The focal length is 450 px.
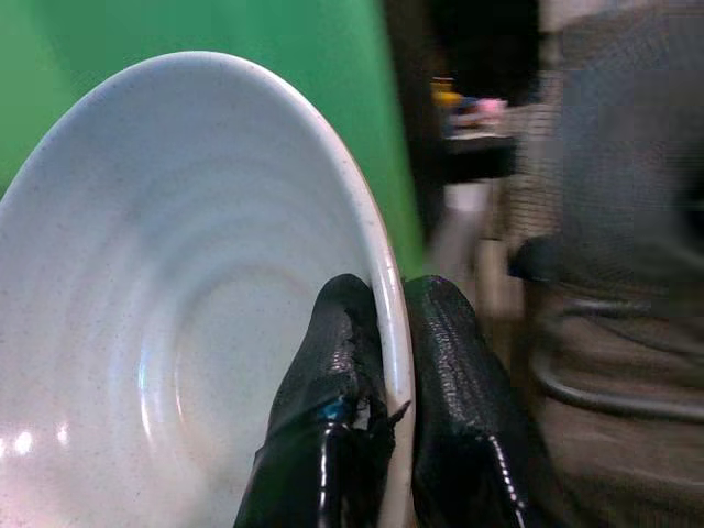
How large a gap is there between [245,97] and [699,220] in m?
0.51

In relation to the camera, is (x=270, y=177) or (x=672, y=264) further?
(x=672, y=264)

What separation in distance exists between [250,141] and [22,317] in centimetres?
10.0

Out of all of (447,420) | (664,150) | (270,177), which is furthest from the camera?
(664,150)

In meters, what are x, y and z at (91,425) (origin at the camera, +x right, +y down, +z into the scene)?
(-0.085, 0.054, 0.144)

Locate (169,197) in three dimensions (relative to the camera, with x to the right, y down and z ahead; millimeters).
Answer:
(-58, -20, 142)

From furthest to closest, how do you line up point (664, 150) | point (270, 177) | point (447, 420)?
point (664, 150)
point (270, 177)
point (447, 420)

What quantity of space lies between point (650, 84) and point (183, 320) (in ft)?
1.68

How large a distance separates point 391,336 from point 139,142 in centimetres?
10.7

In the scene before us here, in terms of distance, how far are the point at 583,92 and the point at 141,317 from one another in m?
0.51

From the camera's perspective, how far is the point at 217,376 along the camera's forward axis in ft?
0.45

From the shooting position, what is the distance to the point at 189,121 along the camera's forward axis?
0.12 m

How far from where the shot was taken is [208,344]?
0.14m

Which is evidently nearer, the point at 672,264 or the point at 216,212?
the point at 216,212

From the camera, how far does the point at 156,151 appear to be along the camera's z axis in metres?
0.13

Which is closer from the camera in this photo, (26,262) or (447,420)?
(447,420)

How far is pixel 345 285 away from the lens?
0.266 feet

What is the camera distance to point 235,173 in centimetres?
12.8

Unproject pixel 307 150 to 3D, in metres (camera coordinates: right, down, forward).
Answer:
(-0.010, -0.023, 0.095)

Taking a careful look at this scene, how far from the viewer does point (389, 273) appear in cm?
7.1

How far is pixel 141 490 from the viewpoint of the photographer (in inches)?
5.30

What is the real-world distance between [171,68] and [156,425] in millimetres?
107

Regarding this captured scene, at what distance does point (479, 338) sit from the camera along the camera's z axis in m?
0.07
